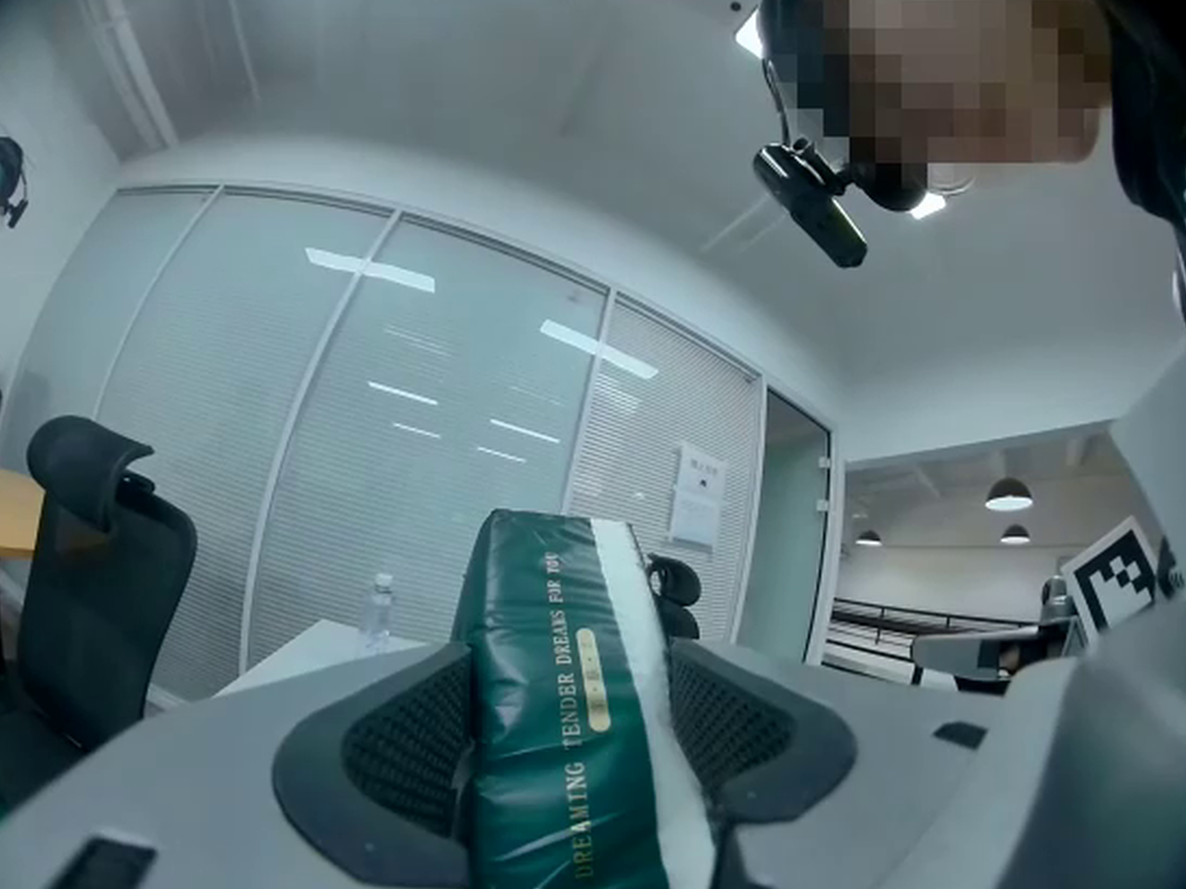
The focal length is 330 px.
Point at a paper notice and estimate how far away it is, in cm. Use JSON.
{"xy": [698, 505], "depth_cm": 155.9}
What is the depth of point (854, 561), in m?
3.368
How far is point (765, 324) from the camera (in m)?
1.909
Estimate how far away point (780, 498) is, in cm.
207.3
